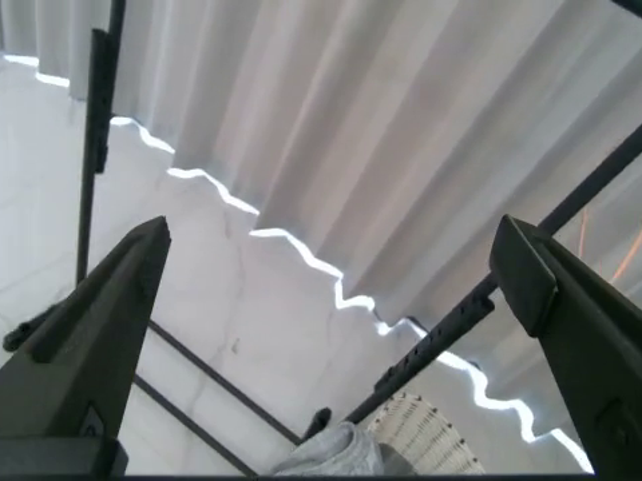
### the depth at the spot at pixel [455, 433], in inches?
About 31.9 in.

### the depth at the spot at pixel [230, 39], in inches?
About 54.0 in.

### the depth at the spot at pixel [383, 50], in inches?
About 46.7 in.

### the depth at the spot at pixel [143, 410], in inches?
About 40.2 in.

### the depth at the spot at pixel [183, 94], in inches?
About 60.9 in.

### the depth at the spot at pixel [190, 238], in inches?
About 57.7 in.

